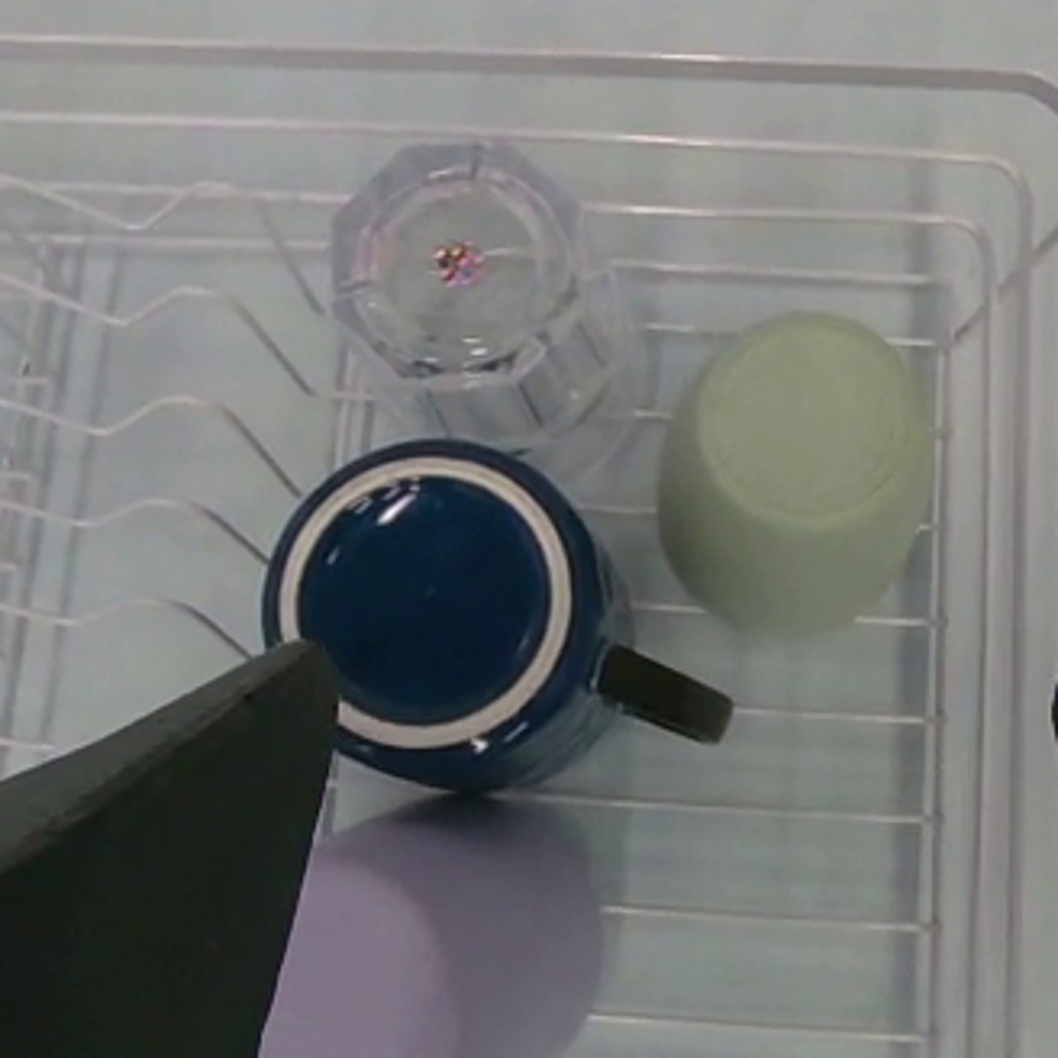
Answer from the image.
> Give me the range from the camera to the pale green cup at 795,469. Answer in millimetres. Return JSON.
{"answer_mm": 284}
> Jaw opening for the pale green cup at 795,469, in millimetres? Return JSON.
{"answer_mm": 68}
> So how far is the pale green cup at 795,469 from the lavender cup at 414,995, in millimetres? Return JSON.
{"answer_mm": 135}
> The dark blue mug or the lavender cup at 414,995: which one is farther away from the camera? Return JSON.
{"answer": "dark blue mug"}
